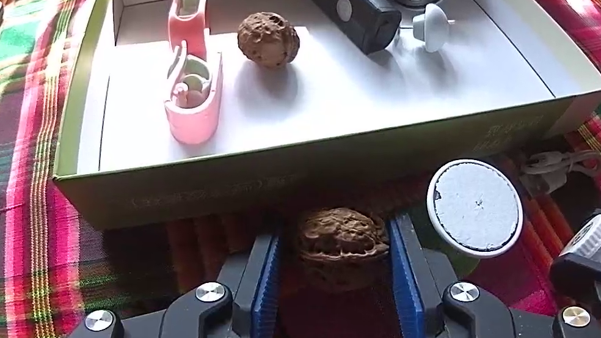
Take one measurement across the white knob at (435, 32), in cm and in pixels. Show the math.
Real size ~ 2.0 cm
Edges: (420, 14), (445, 43)
Size in the image = sqrt((445 - 420)**2 + (43 - 14)**2) = 38 px
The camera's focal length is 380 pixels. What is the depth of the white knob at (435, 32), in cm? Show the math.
Depth = focal length * real size / size in the image = 380 * 2.0 / 38 = 20.0 cm
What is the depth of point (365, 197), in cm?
14.0
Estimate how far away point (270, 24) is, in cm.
16.0
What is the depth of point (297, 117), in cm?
16.1
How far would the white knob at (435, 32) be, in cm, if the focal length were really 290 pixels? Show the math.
Depth = focal length * real size / size in the image = 290 * 2.0 / 38 = 15.3 cm
